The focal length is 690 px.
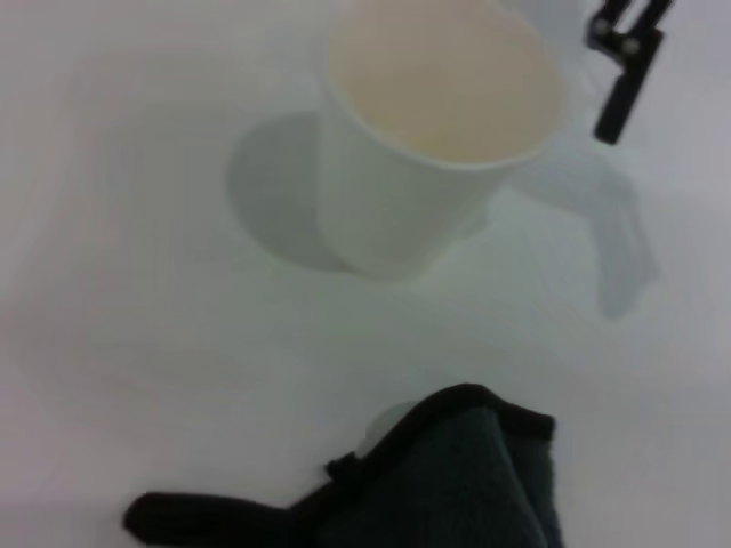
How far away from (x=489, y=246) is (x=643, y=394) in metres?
0.077

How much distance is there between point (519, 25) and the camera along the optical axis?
0.637 ft

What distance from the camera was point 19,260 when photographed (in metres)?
0.221

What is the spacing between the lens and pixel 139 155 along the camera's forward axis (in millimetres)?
248

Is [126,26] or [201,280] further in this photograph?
[126,26]

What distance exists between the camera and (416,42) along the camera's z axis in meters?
0.208

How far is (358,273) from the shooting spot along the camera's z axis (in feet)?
0.812

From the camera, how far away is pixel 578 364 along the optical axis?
25.2cm

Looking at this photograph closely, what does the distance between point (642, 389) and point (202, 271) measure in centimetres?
16.2

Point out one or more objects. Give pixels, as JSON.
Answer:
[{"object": "rag", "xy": [463, 478]}]

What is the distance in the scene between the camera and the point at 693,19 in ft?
1.195

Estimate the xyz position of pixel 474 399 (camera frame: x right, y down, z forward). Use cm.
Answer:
(3.9, 4.0, 23.1)

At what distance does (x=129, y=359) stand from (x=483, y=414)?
113 millimetres

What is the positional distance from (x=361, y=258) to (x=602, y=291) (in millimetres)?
98

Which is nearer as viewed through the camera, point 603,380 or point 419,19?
point 419,19

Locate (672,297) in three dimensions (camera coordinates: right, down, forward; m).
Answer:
(0.123, 0.008, 0.276)

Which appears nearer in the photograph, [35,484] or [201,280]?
[35,484]

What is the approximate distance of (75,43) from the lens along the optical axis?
0.264 metres
